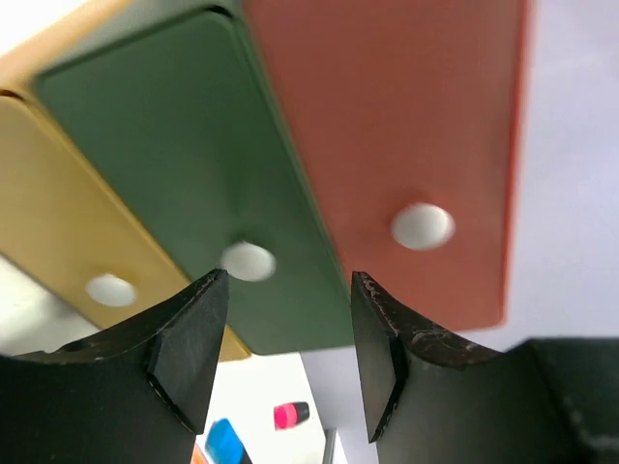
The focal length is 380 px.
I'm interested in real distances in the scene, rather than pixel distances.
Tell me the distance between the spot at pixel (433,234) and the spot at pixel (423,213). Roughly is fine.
1 centimetre.
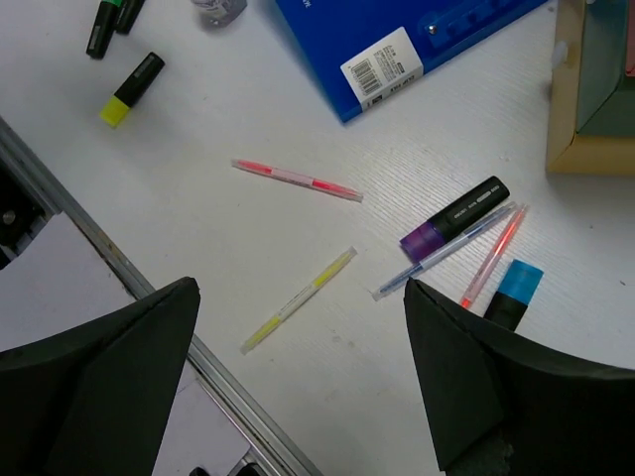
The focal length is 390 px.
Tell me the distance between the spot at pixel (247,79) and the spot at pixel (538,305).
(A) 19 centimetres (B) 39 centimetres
B
